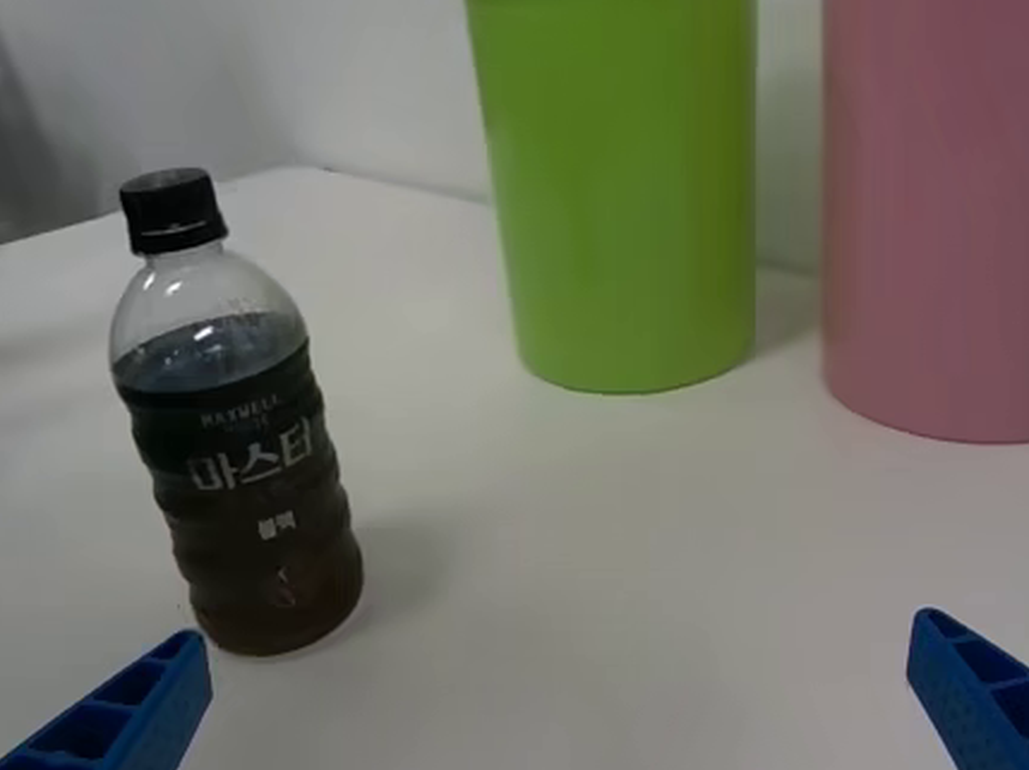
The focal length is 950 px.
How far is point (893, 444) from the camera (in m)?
0.46
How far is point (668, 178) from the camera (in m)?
0.48
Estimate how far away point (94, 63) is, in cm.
145.3
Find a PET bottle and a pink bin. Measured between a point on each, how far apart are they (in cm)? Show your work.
PET bottle: at (233, 423), depth ≈ 32.1 cm
Pink bin: at (989, 178), depth ≈ 39.2 cm
Offset across the image ≈ 30.7 cm
Depth offset = 39.2 - 32.1 = 7.1 cm
Total distance = √(offset across the image² + depth offset²) = √(30.7² + 7.1²) = 31.5 cm
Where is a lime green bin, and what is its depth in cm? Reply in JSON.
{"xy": [624, 166], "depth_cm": 47.1}
